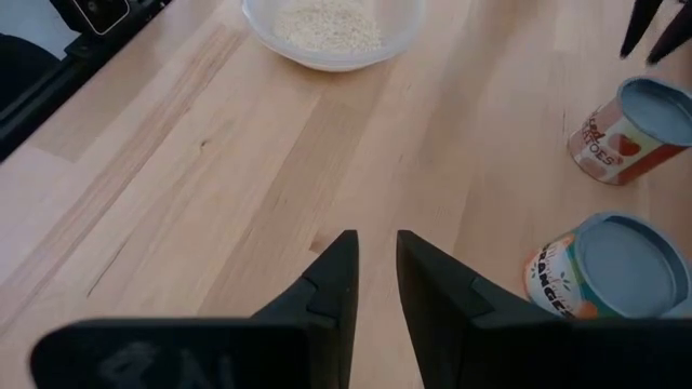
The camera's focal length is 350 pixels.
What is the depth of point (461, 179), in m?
0.277
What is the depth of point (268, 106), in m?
0.295
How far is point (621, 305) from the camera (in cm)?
19.0
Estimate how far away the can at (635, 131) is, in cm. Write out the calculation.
True size: about 5.6 cm
Opposite edges: (608, 104), (664, 161)
Size in the image = sqrt((664 - 608)^2 + (161 - 104)^2) = 80 px
Depth = focal length * true size / size in the image = 350 * 5.6 / 80 = 24.5 cm
